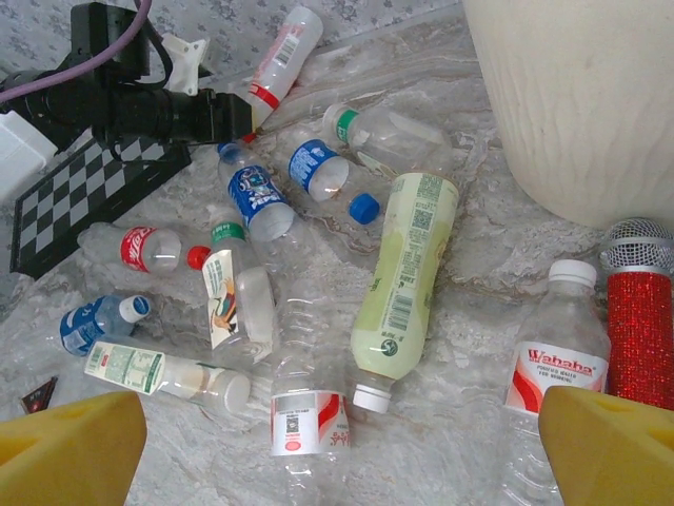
- If the gripper must move toward the red cylinder at x=640, y=337, should it shift right or left in the camera image?
= right
- If the camera rolled a full turn around its lens axis, which side of the image would the bin at x=569, y=95 be on, right or left?
= right
- Suppose two grippers wait at opposite side edges of the image. Which one, right or left, has the shorter reach to the bin at x=569, y=95?
= right
